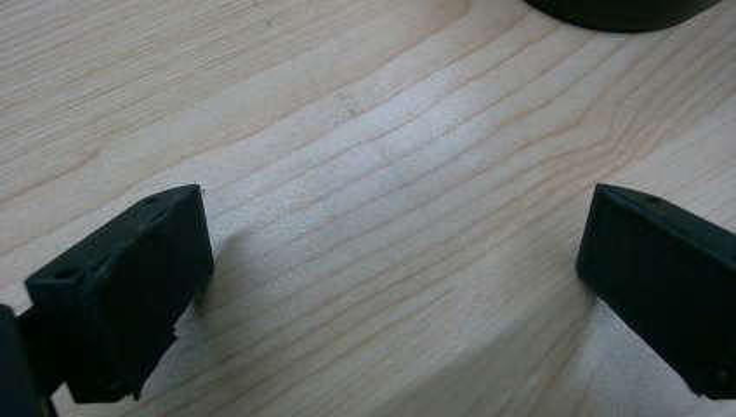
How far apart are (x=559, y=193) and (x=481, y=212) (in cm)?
2.3

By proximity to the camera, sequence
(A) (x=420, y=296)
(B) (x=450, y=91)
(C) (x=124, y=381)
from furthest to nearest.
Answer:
(B) (x=450, y=91) > (A) (x=420, y=296) > (C) (x=124, y=381)

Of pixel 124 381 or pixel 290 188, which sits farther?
pixel 290 188

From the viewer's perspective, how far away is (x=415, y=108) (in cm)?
11.4

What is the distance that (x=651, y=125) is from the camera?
11.4cm

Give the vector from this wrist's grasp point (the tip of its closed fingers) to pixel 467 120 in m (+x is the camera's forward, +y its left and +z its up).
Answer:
(0.002, -0.020, 0.028)

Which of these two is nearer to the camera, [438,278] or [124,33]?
[438,278]

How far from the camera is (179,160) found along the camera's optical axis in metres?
0.11

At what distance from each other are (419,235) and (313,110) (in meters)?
0.05

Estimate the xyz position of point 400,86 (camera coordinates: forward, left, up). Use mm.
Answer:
(118, -10, 38)

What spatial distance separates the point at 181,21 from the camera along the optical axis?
0.13 meters

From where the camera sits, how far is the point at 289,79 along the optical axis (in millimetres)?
118

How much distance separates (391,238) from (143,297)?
0.06m

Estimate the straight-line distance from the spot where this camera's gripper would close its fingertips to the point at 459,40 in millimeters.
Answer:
62

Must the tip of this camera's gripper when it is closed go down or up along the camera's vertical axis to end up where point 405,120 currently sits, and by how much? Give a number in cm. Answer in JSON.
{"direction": "up", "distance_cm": 2.8}

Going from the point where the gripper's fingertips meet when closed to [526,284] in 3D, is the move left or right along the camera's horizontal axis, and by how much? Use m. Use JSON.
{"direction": "right", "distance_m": 0.031}

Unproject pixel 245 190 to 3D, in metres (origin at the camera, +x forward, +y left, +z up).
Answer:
(0.104, 0.034, 0.005)

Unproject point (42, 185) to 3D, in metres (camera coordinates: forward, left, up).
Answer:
(0.104, 0.090, 0.007)

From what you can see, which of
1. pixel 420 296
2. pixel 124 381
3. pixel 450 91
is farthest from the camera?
pixel 450 91

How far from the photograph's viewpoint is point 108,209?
0.10m

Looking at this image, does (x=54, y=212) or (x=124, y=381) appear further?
(x=54, y=212)

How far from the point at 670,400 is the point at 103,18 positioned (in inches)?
7.76

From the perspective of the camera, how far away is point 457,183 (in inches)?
4.16

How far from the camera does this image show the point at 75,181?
0.10m

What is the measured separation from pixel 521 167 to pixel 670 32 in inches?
3.09

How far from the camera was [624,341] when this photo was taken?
9.1 cm
